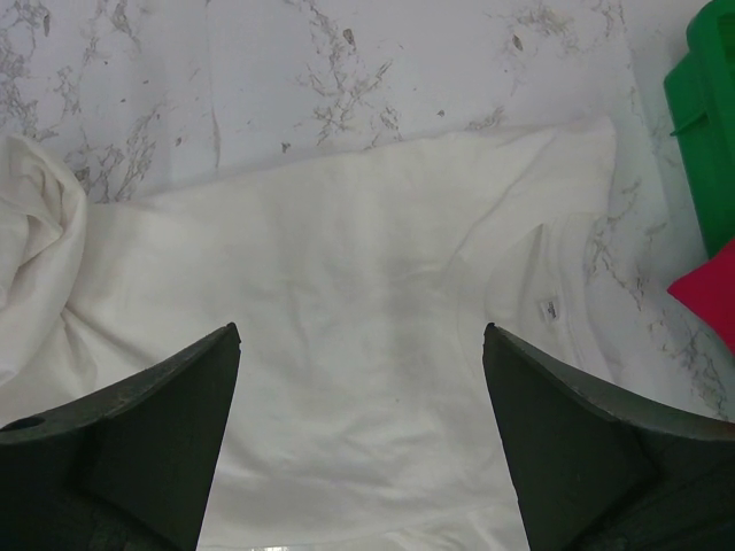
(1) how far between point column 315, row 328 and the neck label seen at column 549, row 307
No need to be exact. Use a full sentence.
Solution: The neck label seen at column 549, row 307 lies at a distance from point column 315, row 328 of about 16 cm.
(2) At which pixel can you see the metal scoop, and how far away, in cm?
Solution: I don't see a metal scoop.
